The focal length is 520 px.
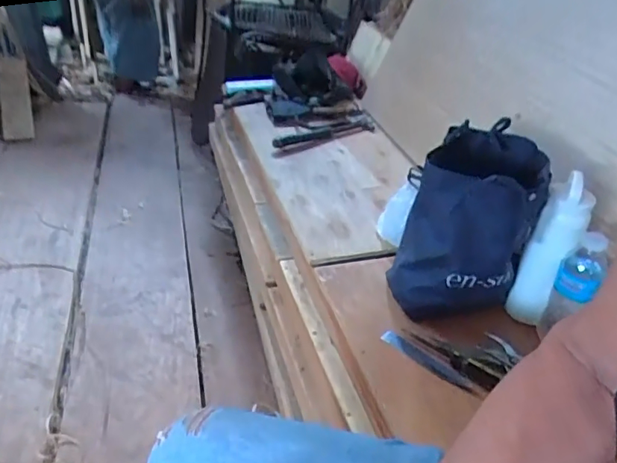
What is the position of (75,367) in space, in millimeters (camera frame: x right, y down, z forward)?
(-468, 274, 1045)

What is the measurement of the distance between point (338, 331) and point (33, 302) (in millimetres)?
771

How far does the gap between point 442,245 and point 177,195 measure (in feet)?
3.655

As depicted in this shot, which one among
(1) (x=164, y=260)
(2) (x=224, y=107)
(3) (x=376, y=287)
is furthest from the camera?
(2) (x=224, y=107)

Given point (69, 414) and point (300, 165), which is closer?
point (69, 414)

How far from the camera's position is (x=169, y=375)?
40.34 inches

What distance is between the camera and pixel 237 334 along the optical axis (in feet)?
3.783

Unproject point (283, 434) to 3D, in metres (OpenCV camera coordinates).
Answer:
(-0.022, 0.181, 0.461)

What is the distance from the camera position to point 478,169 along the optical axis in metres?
0.757

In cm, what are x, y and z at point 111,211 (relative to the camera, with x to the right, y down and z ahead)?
(-56.6, -5.7, 149.1)

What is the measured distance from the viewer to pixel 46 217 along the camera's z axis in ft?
4.767

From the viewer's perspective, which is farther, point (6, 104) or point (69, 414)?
point (6, 104)

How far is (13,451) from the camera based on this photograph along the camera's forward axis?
2.873 feet

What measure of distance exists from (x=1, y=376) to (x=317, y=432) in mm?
808

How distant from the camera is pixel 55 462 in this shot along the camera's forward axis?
2.865 ft

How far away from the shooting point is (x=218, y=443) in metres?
0.451

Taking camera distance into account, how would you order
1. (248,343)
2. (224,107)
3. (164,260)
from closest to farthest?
(248,343), (164,260), (224,107)

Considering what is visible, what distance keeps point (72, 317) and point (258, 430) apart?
2.754 ft

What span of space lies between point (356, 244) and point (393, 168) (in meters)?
0.295

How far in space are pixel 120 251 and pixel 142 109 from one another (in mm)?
1033

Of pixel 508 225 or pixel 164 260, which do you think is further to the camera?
pixel 164 260

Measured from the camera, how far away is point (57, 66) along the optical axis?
7.565ft

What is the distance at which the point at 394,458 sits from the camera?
45.5cm
